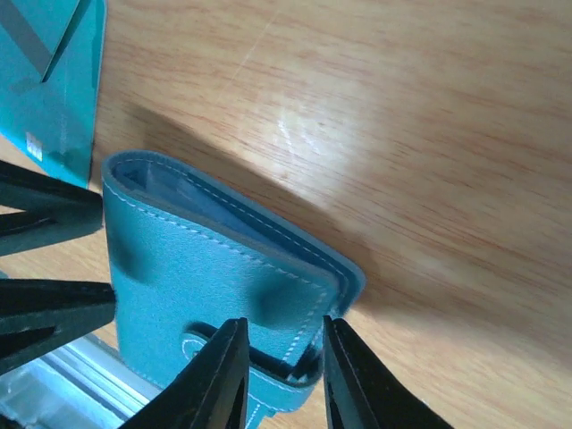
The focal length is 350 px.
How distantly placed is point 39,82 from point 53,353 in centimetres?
25.7

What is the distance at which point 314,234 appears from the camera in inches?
3.74

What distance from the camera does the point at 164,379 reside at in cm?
14.4

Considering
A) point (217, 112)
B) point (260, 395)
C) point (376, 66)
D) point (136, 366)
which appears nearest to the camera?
point (376, 66)

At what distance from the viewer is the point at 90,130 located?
11.6 centimetres

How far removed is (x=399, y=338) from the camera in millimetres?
100

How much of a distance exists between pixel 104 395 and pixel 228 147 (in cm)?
27.9

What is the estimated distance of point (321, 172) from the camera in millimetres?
84

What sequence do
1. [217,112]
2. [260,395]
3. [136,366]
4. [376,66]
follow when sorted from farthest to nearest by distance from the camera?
[136,366], [260,395], [217,112], [376,66]

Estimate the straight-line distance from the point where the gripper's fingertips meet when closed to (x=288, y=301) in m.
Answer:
0.011

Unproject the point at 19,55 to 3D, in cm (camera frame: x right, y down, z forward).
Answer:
(-8.6, -5.1, 11.3)

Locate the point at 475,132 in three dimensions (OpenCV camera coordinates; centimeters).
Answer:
(3.5, -1.5, 6.4)

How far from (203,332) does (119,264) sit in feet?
0.114

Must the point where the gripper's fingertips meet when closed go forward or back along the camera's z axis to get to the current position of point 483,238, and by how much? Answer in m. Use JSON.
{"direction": "back", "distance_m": 0.022}

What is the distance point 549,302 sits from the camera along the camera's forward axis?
0.074 m

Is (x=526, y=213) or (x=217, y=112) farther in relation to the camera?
(x=217, y=112)

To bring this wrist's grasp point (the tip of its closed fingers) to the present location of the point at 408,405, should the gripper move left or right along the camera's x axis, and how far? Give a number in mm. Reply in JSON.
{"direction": "right", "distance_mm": 19}

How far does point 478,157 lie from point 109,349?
0.844 feet

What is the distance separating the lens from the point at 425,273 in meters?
0.085

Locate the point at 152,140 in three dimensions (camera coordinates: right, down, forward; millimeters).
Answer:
(-40, -21, 106)

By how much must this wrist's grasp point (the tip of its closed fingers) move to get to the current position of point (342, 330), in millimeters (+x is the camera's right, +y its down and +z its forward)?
(13, -6, -12)

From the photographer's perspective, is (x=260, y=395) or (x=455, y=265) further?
(x=260, y=395)

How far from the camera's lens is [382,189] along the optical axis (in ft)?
0.259

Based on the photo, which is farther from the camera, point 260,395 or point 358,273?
point 260,395

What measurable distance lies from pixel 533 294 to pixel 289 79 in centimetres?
7.0

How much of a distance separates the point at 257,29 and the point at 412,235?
0.186 ft

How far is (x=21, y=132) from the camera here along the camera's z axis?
138 millimetres
